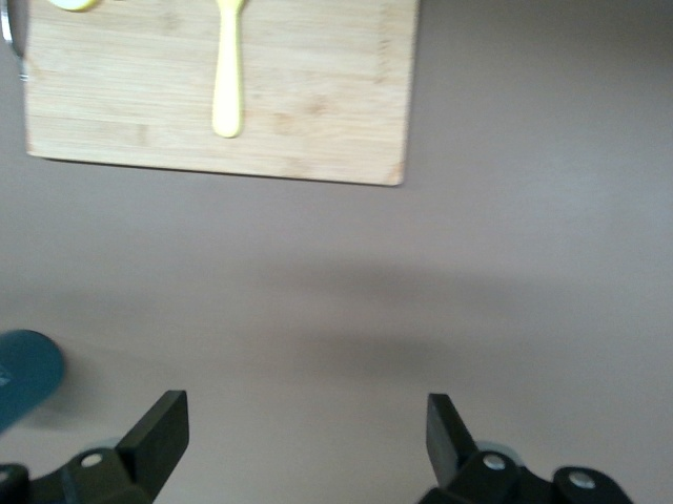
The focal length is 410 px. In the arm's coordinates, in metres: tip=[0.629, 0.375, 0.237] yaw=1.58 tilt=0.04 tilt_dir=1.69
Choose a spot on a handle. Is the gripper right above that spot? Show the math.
Handle: at (227, 120)
Where the gripper would land: (315, 286)
Offset right in the picture ≈ -0.075 m
Offset up in the picture ≈ 0.156 m
Picture right, in the arm's axes = (cos(yaw), sin(yaw)) = (cos(1.58), sin(1.58)) = (-0.009, 1.000)
Picture up, in the arm's axes = (-sin(yaw), cos(yaw)) = (-1.000, -0.009)
Move = offset right × picture right + offset up × picture up = -0.075 × (-0.009, 1.000) + 0.156 × (-1.000, -0.009) = (-0.155, -0.076) m
Target = tip + move = (0.629, 0.375) + (-0.155, -0.076) = (0.474, 0.299) m
Length of the move = √((-0.155)² + (-0.076)²) = 0.173 m
Lined up (within 0.02 m)? 0.173 ≥ 0.02, so no
